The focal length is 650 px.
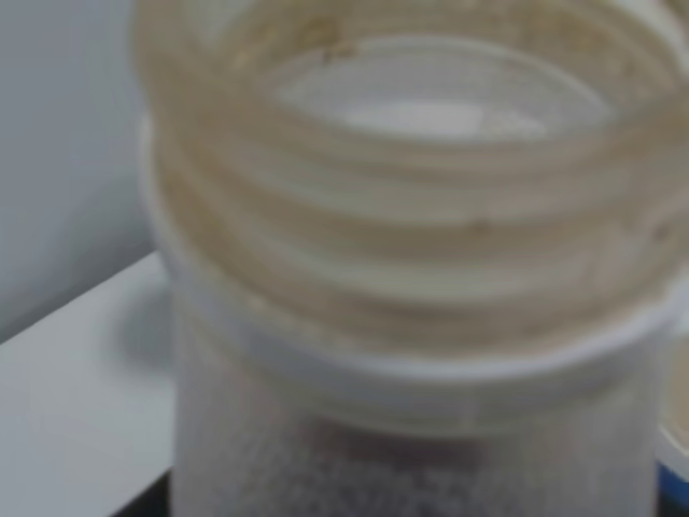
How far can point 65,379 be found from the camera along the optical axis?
37.4 cm

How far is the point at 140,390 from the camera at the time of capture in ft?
1.22

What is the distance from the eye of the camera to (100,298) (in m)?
0.42

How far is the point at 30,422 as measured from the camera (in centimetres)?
35.6

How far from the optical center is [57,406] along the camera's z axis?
0.36m

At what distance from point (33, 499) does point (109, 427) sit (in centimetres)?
4.8

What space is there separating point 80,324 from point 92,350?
0.02 m

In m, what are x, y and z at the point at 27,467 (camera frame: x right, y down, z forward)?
(-0.161, 0.109, 0.338)

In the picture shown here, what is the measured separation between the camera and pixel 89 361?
383 millimetres

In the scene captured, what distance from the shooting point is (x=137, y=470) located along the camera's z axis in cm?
33.9

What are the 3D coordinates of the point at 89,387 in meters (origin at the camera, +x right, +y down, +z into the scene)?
(-0.142, 0.074, 0.370)

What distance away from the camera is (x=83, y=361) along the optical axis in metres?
0.38

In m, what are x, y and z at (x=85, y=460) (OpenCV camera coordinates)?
(-0.132, 0.105, 0.339)

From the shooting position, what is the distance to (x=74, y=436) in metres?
0.35
